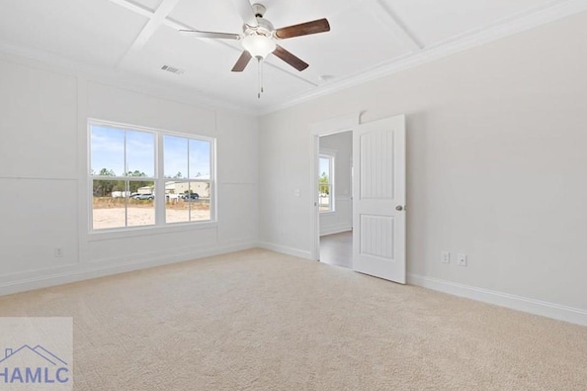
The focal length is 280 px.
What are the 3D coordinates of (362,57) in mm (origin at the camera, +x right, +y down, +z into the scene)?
(849, -1689, 3396)

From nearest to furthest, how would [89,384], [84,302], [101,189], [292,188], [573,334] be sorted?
1. [89,384]
2. [573,334]
3. [84,302]
4. [101,189]
5. [292,188]

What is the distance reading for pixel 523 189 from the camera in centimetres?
265

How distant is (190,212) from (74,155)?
1804 millimetres

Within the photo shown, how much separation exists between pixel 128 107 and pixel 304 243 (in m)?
3.43

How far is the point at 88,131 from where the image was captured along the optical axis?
3802 mm

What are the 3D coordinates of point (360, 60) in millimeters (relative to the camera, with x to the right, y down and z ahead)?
(844, -1692, 3476)

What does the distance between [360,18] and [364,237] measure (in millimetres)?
2607

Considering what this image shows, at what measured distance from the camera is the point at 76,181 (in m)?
3.67

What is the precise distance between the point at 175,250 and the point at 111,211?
3.65 feet

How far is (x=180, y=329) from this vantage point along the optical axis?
238cm

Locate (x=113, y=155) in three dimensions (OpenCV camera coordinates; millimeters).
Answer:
(-2627, -575, 4105)

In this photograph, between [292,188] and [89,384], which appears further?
[292,188]

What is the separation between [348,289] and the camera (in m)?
3.29

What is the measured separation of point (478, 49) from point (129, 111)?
4.53 meters

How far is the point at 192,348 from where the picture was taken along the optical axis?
6.81 ft

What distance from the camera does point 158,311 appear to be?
2.72 m

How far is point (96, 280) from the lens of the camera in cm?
368

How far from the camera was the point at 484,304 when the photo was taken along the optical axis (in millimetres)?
2807

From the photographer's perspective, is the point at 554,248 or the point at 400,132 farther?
the point at 400,132

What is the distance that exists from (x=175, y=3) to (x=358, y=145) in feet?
8.60

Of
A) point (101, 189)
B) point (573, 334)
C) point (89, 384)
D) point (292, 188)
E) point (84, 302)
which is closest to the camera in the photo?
point (89, 384)

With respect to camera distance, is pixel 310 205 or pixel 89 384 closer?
pixel 89 384
